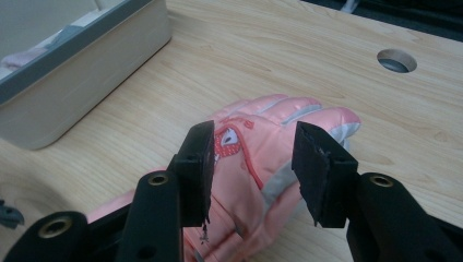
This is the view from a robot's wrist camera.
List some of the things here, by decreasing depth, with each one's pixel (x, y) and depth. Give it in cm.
- folded cloth: [13, 61], 26.2 cm
- white storage bin: [60, 59], 22.2 cm
- pink glove: [256, 189], 14.5 cm

